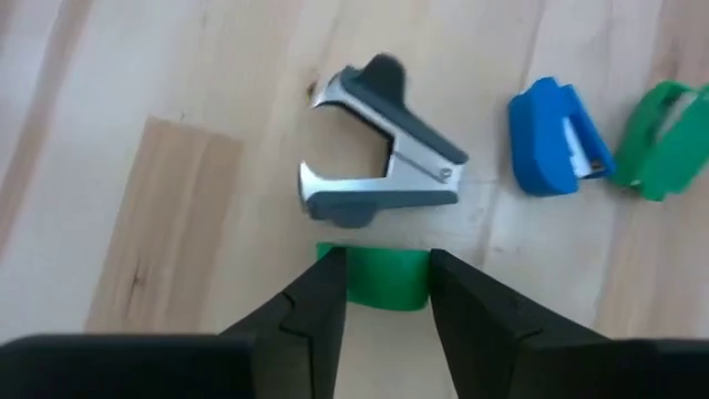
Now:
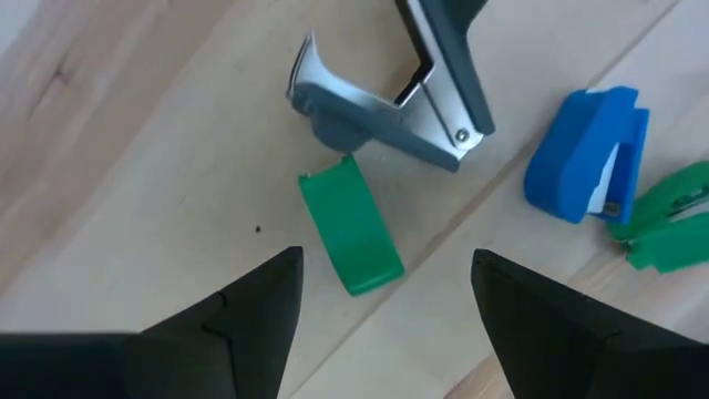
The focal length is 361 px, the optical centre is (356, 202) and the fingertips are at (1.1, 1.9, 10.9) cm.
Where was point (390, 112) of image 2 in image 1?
[383, 184]
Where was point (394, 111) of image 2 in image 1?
[386, 181]
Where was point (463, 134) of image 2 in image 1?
[447, 171]
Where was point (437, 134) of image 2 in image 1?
[426, 182]
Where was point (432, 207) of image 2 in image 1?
[457, 240]
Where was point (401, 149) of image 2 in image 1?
[405, 206]
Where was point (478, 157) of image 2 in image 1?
[469, 182]
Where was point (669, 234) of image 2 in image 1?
[660, 158]
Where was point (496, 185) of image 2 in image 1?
[497, 195]
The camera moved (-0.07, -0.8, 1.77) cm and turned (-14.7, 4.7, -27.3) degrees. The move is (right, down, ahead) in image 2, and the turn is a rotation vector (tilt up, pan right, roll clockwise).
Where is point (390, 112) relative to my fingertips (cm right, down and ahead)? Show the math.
In image 1: (383, 184)
Lens distortion: small
Without the rotation = (383, 184) rotated by (14.7, -4.7, 27.3) degrees = (383, 100)
Disparity in y = 100 − 112 = -12 px
Pixels from centre = 100 − 202 = -102 px
Depth = (focal length × move down − pixels from centre × move ahead) ÷ disparity = (361 × (-0.8) − (-102) × 1.77) ÷ (-12) = (-288.8 − (-180.54)) ÷ (-12) = -108.26 ÷ (-12) = 9.0 cm
Right of the camera = (x − centre x) × depth ÷ focal length = (390 − 356) × 9.0 ÷ 361 = 0.8 cm
Down from the camera = (y − centre y) × depth ÷ focal length = (112 − 202) × 9.0 ÷ 361 = -2.2 cm
From the fingertips = (right, down, depth) − fingertips = (0.8, -2.2, 9.0) − (1.1, 1.9, 10.9) = (-0.3, -4.1, -1.9) cm
Between the fingers? no
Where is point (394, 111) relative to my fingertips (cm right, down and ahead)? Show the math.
In image 1: (386, 181)
Lens distortion: small
Without the rotation = (386, 181) rotated by (14.7, -4.7, 27.3) degrees = (387, 99)
Disparity in y = 99 − 111 = -12 px
Pixels from centre = 99 − 202 = -103 px
Depth = (focal length × move down − pixels from centre × move ahead) ÷ disparity = (361 × (-0.8) − (-103) × 1.77) ÷ (-12) = (-288.8 − (-182.31)) ÷ (-12) = -106.49 ÷ (-12) = 8.9 cm
Right of the camera = (x − centre x) × depth ÷ focal length = (394 − 356) × 8.9 ÷ 361 = 0.9 cm
Down from the camera = (y − centre y) × depth ÷ focal length = (111 − 202) × 8.9 ÷ 361 = -2.2 cm
From the fingertips = (right, down, depth) − fingertips = (0.9, -2.2, 8.9) − (1.1, 1.9, 10.9) = (-0.2, -4.1, -2.0) cm
Between the fingers? no
